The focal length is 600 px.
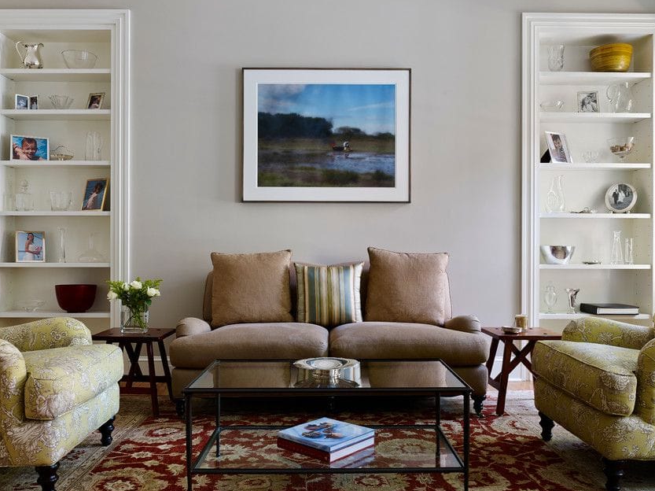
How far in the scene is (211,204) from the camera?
14.5ft

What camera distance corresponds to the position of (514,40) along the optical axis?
173 inches

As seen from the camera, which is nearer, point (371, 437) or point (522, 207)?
point (371, 437)

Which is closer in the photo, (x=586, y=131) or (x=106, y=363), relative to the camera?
(x=106, y=363)

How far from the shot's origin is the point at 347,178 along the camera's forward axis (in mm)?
4409

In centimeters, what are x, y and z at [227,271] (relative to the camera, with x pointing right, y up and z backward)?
(-66, -17, -397)

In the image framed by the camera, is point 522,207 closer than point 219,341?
No

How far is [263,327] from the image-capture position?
358 cm

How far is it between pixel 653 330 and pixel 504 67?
2.25 metres

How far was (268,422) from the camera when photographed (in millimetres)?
3214

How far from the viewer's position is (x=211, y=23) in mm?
4389

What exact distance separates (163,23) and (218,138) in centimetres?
94

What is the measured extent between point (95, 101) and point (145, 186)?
0.78 metres

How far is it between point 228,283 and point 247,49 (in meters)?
1.76

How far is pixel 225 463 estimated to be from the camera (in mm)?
2278

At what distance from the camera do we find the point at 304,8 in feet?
14.4

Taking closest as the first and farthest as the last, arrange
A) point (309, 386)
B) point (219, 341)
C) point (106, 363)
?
point (309, 386) → point (106, 363) → point (219, 341)

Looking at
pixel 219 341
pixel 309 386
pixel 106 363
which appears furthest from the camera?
pixel 219 341

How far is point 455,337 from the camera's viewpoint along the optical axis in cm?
345

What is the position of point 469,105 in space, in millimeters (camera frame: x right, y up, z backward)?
(1047, 1033, -4424)

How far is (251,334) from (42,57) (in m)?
2.87

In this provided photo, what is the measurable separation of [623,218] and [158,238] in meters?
3.53

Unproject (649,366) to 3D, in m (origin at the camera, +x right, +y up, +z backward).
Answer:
(1.27, -0.47, -2.37)
